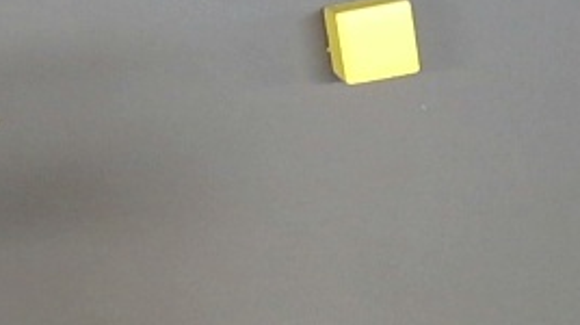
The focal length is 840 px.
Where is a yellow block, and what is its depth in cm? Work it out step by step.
Position in the image: (373, 44)
Edge pixels: (329, 47), (414, 32)
Span in the image = √((414 - 329)² + (47 - 32)²) = 86 px
Physical span ≈ 5.6 cm
Distance from the camera = focal length × physical span / span in the image = 840 × 5.6 / 86 = 54.7 cm
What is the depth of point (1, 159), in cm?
61.5
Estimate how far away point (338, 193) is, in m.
0.617
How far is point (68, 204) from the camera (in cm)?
62.0
